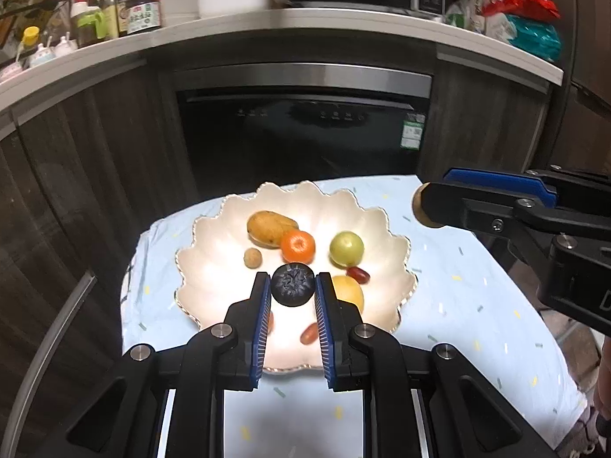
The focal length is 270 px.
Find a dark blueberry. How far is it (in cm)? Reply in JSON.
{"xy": [294, 280], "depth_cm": 11.7}
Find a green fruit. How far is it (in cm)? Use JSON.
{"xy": [345, 246], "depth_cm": 34.1}
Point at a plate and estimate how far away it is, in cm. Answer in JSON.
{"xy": [216, 276], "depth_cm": 33.2}
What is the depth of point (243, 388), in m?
0.07
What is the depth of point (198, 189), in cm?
75.6
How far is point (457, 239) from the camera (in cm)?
38.9
